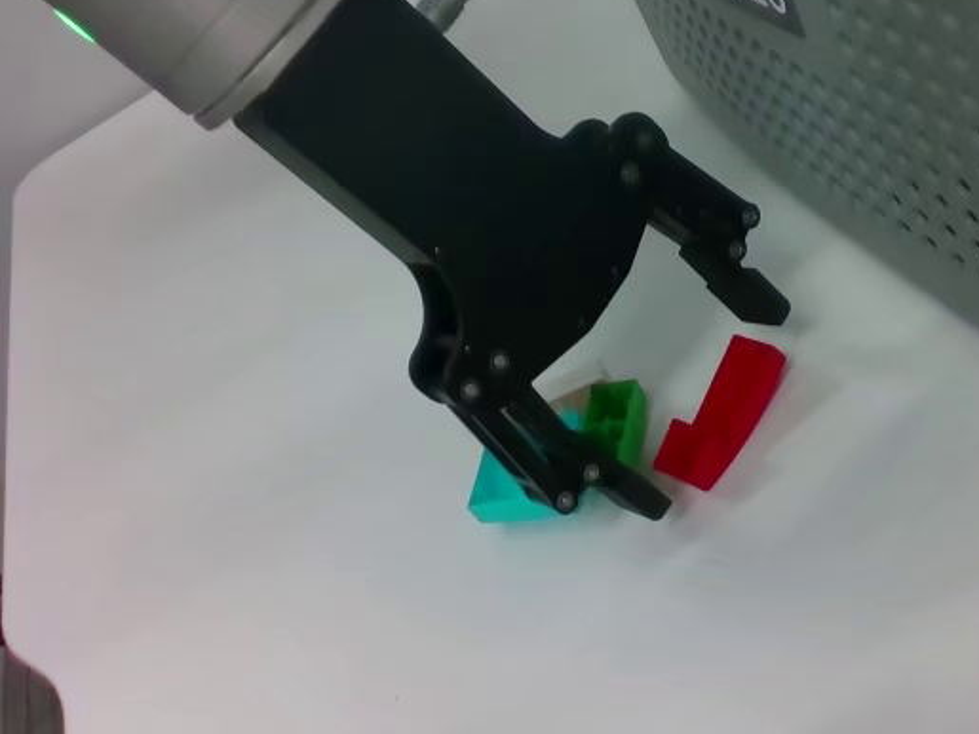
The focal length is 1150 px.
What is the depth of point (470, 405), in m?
0.27
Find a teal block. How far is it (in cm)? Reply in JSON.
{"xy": [497, 501], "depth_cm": 33.9}
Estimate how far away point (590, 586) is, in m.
0.32
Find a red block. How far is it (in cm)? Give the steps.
Position in the image: (698, 449)
Endpoints: (676, 478), (769, 346)
Span in pixels = √((769 − 676)² + (478 − 346)²) = 161 px
Actual span ≈ 4.8 cm
Depth = focal length × actual span / span in pixels = 1150 × 4.8 / 161 = 34.3 cm
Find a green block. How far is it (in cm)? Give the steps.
Position in the image: (614, 421)
Endpoints: (584, 424), (645, 424)
Span in pixels = 645 − 584 = 61 px
Actual span ≈ 1.9 cm
Depth = focal length × actual span / span in pixels = 1150 × 1.9 / 61 = 35.8 cm
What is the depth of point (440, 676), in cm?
32.3
